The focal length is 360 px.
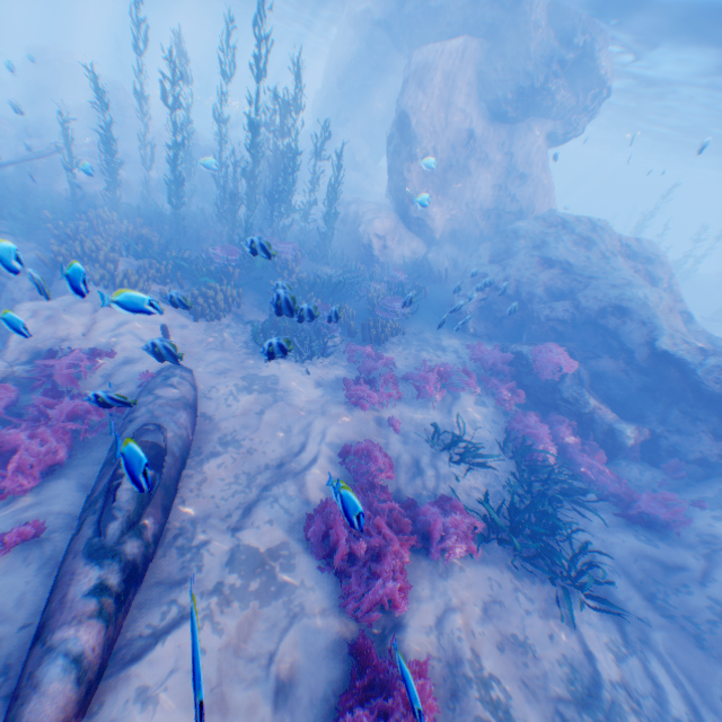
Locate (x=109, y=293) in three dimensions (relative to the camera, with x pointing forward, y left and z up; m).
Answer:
(10.62, 7.39, 1.98)

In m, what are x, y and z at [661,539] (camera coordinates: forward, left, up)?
(8.27, -6.88, -4.09)

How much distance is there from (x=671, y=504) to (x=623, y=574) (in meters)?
2.44

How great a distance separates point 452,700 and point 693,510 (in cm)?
788

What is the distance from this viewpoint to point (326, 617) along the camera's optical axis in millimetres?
5098

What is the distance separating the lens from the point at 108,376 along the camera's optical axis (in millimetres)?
8633

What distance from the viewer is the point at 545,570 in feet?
22.9

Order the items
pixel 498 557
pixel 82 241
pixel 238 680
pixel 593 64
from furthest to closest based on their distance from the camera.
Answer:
pixel 593 64 > pixel 82 241 > pixel 498 557 > pixel 238 680

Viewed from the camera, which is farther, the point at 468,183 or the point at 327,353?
the point at 468,183

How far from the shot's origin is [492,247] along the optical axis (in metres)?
15.9

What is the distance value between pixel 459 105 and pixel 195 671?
20618mm

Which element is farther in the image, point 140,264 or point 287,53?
point 287,53

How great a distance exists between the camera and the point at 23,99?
30.4m

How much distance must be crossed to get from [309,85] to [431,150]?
59.4 m

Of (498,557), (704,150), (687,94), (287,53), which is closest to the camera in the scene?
(498,557)

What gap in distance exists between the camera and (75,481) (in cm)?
627

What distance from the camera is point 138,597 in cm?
475

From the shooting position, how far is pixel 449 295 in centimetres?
1599

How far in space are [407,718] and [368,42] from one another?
32.0m

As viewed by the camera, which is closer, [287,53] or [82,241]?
[82,241]

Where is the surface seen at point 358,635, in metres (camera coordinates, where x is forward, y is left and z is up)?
(4.80, 0.04, -3.65)

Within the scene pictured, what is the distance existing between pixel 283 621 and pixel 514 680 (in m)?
3.49

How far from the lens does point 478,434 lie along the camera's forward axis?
33.3ft
